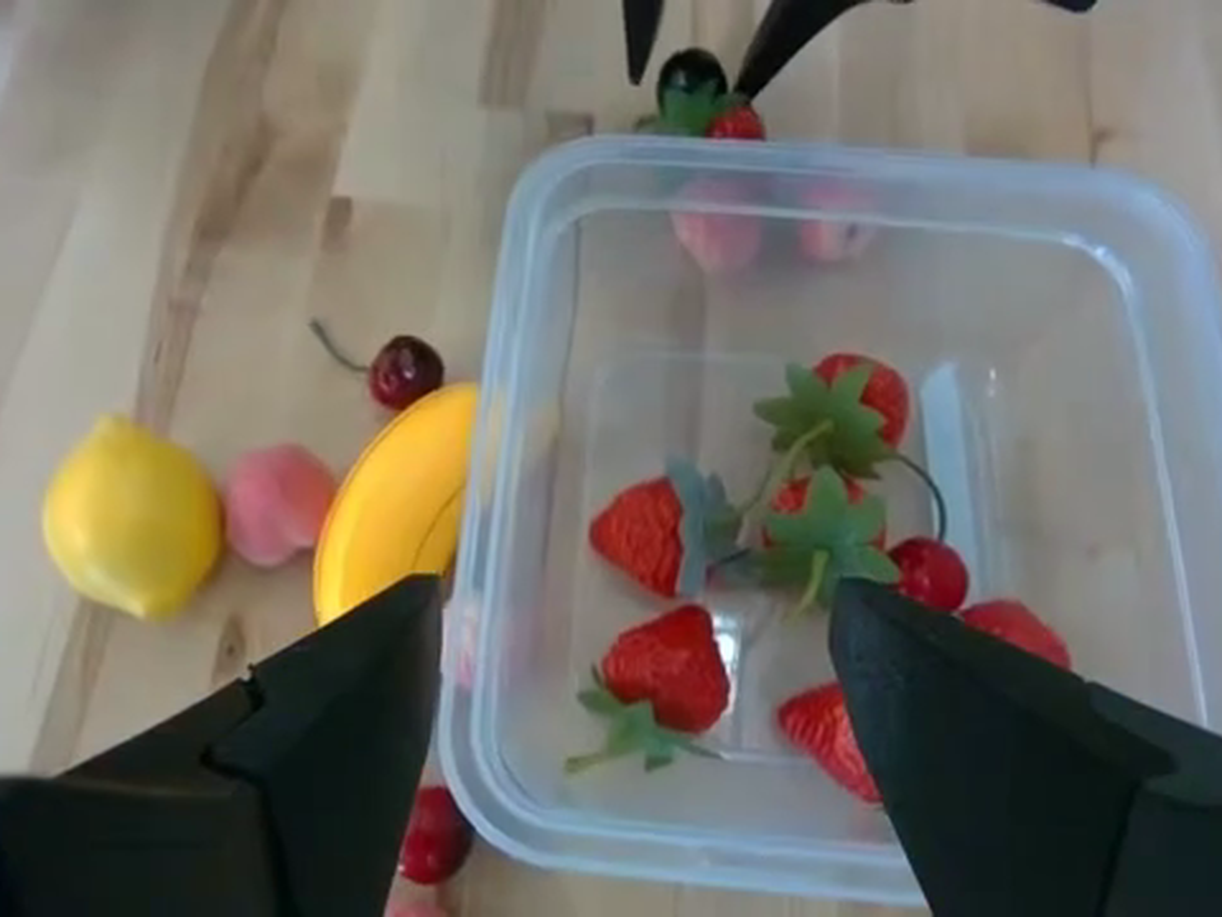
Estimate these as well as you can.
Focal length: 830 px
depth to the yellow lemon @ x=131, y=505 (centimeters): 21.2
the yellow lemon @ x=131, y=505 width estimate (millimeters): 46
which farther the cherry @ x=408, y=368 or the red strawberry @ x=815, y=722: cherry
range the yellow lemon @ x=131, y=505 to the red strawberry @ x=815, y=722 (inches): 7.2
